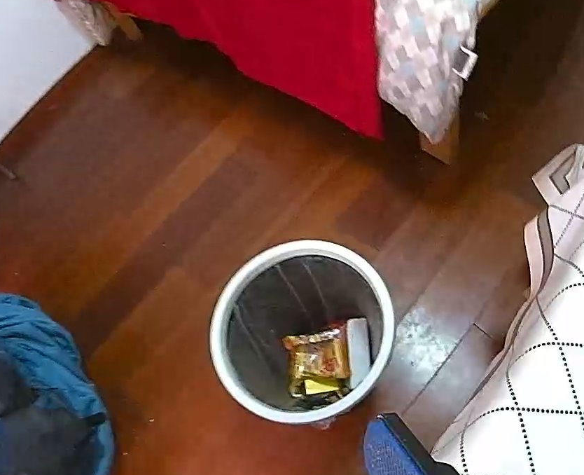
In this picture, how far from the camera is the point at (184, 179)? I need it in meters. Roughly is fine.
1.15

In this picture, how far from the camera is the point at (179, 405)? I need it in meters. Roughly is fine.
0.83

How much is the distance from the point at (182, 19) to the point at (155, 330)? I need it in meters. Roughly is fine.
0.87

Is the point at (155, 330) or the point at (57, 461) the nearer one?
point at (57, 461)

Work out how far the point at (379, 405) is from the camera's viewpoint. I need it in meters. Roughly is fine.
0.74

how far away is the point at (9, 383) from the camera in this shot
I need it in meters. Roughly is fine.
0.64

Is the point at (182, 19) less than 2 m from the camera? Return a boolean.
True

